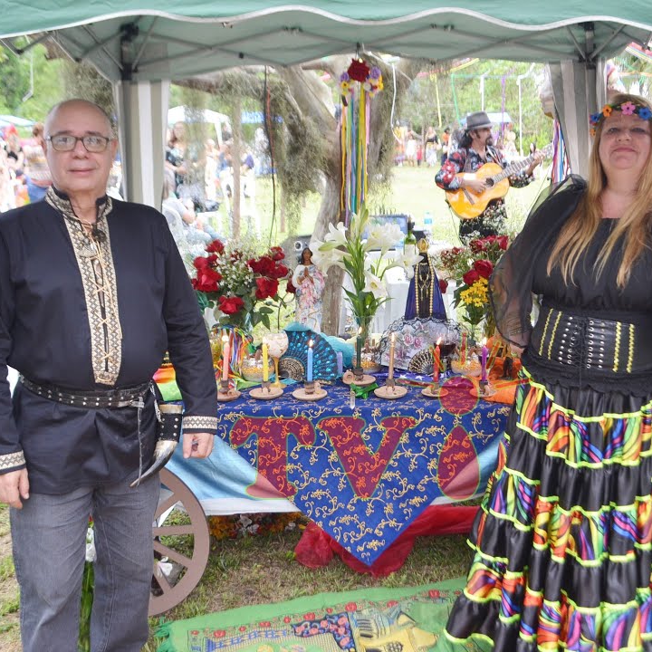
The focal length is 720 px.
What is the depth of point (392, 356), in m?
3.094
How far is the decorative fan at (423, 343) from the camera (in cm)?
327.1
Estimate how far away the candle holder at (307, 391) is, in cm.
298.0
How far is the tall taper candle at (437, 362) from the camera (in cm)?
315.0
